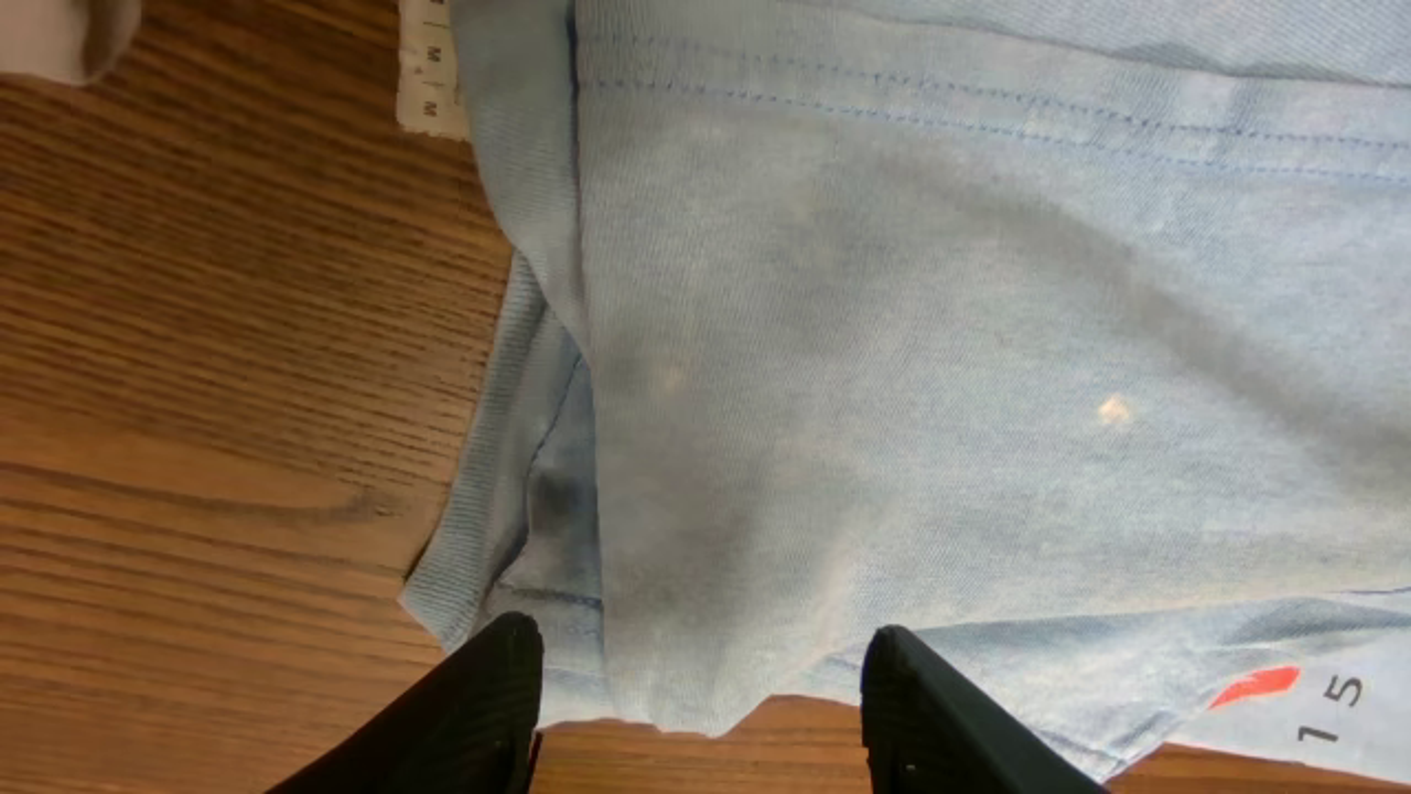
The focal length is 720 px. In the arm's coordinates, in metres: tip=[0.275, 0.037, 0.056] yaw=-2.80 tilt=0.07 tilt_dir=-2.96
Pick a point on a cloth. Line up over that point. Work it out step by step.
Cloth: pixel (922, 382)
Where the gripper would land: (685, 433)
Error right in the image: about 0.049 m
Error up in the image: about 0.009 m
Image right, in the arm's axes = (cos(yaw), sin(yaw)) = (cos(-2.80), sin(-2.80)) = (-0.942, -0.335)
Image up, in the arm's axes = (-sin(yaw), cos(yaw)) = (0.335, -0.942)
Move = error right * image right + error up * image up = 0.049 * (-0.942, -0.335) + 0.009 * (0.335, -0.942) = (-0.043, -0.025) m
New position = tip + move = (0.275, 0.037) + (-0.043, -0.025) = (0.232, 0.012) m
Length of the move = sqrt((-0.043)^2 + (-0.025)^2) = 0.050 m
Lined up before the move (within 0.02 m)? 0.050 >= 0.02, so no
